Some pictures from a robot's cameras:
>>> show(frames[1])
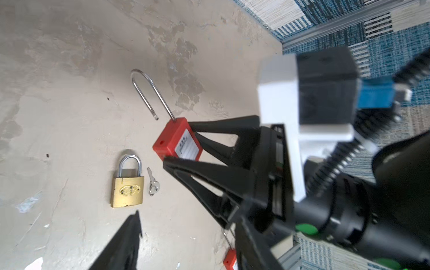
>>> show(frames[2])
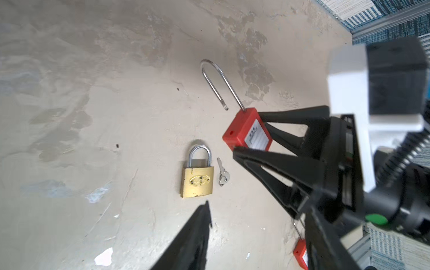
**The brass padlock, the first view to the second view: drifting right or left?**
right

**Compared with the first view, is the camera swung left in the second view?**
yes

